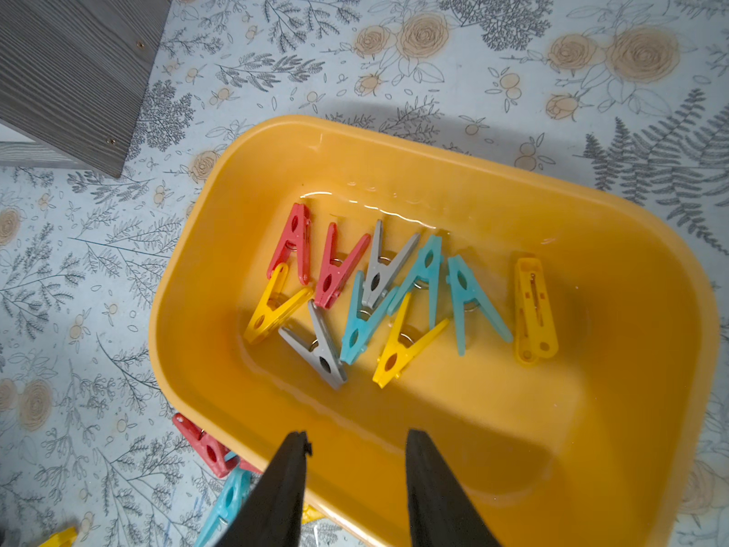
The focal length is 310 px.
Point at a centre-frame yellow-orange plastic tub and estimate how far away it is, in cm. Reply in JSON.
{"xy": [565, 439], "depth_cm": 16.6}
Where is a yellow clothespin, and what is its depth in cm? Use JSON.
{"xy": [267, 317], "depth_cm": 21.4}
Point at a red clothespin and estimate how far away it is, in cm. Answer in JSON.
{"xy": [297, 229], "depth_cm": 22.2}
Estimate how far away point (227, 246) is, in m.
0.216
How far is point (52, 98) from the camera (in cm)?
24.3
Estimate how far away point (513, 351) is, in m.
0.184
